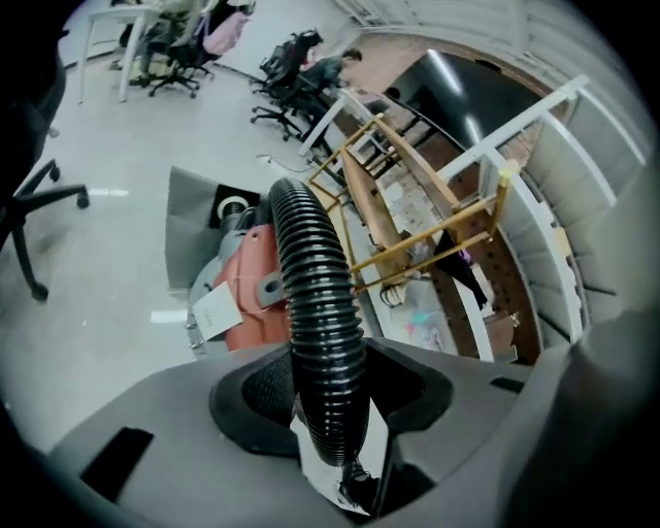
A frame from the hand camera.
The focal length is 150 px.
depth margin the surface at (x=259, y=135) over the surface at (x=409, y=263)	0.50 m
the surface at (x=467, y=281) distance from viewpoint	0.53 m
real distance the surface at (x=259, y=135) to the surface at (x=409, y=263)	1.63 m
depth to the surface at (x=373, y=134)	1.07 m
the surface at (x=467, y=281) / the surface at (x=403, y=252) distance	0.30 m
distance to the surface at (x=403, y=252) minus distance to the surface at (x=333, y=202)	-0.46 m
